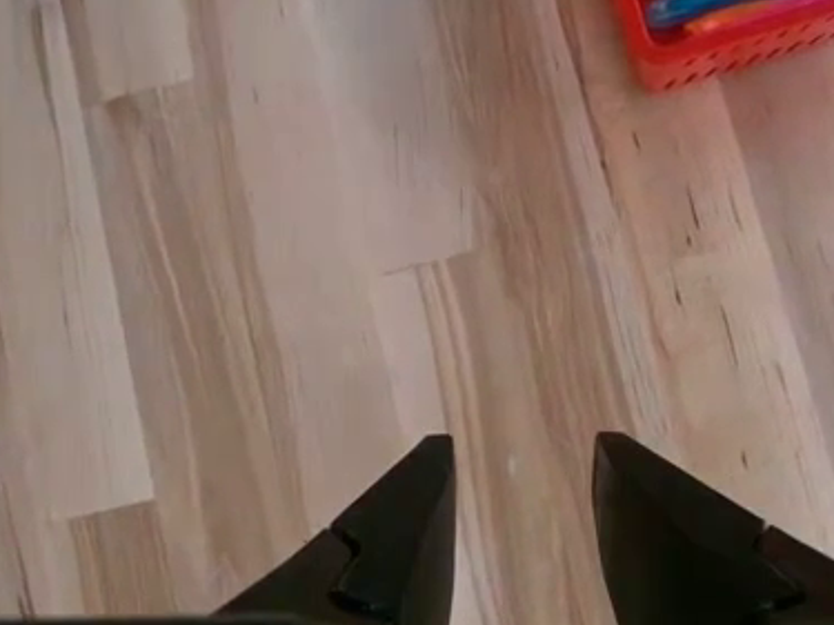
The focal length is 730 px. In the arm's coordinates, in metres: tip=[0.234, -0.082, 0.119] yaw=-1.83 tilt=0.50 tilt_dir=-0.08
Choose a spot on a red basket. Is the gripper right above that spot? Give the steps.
Red basket: pixel (719, 47)
Spot straight below the gripper: (534, 452)
Offset right in the image ≈ 0.050 m
Offset up in the image ≈ 0.108 m
Image right, in the arm's axes = (cos(yaw), sin(yaw)) = (cos(-1.83), sin(-1.83)) = (-0.256, -0.967)
Image up, in the arm's axes = (-sin(yaw), cos(yaw)) = (0.967, -0.256)
Move = offset right × image right + offset up × image up = 0.050 × (-0.256, -0.967) + 0.108 × (0.967, -0.256) = (0.092, -0.076) m
New position = tip + move = (0.234, -0.082) + (0.092, -0.076) = (0.326, -0.158) m
Distance to move = √(0.092² + (-0.076)²) = 0.119 m
Lined up (within 0.02 m)? 0.119 ≥ 0.02, so no
